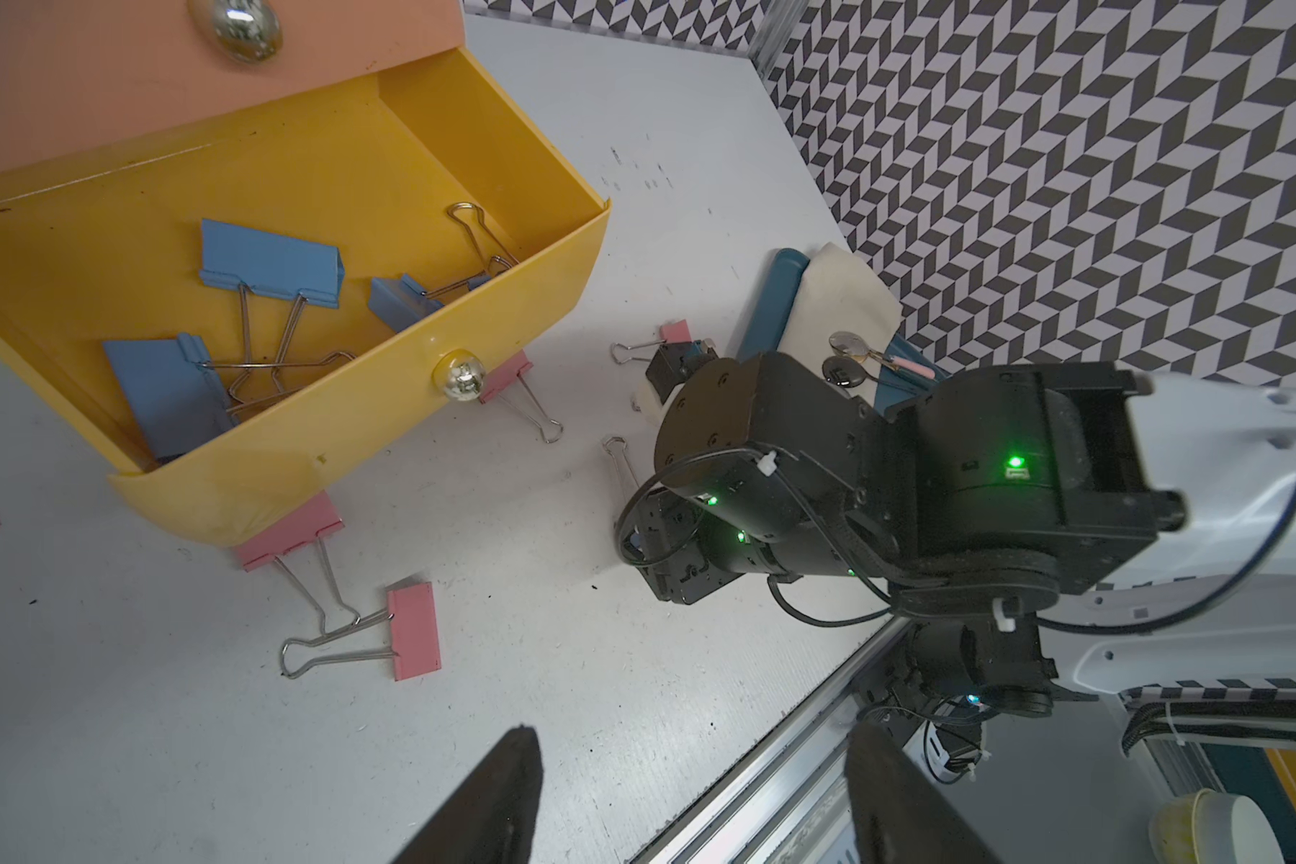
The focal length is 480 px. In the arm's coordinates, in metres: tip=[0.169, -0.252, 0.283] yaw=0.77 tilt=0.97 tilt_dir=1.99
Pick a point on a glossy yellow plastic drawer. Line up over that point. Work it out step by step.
Glossy yellow plastic drawer: pixel (314, 427)
Where the gripper would land: (485, 706)
Offset right in the picture ≈ -0.095 m
Offset up in the picture ≈ 0.093 m
Picture right, in the arm's axes = (cos(yaw), sin(yaw)) = (cos(0.77), sin(0.77)) = (0.718, 0.696)
Picture up, in the arm's axes = (-sin(yaw), cos(yaw)) = (-0.696, 0.718)
Move = offset right · picture right + offset up · picture up = -0.095 · (0.718, 0.696) + 0.093 · (-0.696, 0.718) = (-0.133, 0.001) m
Target = tip + move = (0.169, -0.252) + (-0.133, 0.001) = (0.036, -0.251) m
Length of the move = √((-0.133)² + 0.001²) = 0.133 m
Lined up before the move (within 0.02 m)? 0.133 ≥ 0.02, so no
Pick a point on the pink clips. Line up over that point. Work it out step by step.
Pink clips: pixel (415, 632)
Where the gripper would land: (485, 706)
Offset right in the picture ≈ -0.049 m
Offset up in the picture ≈ 0.040 m
Picture right, in the arm's axes = (cos(yaw), sin(yaw)) = (cos(0.77), sin(0.77)) = (0.718, 0.696)
Picture up, in the arm's axes = (-sin(yaw), cos(yaw)) = (-0.696, 0.718)
Move = offset right · picture right + offset up · picture up = -0.049 · (0.718, 0.696) + 0.040 · (-0.696, 0.718) = (-0.063, -0.005) m
Target = tip + move = (0.169, -0.252) + (-0.063, -0.005) = (0.106, -0.257) m
Length of the move = √((-0.063)² + (-0.005)²) = 0.063 m
Lined up before the move (within 0.02 m)? 0.063 ≥ 0.02, so no
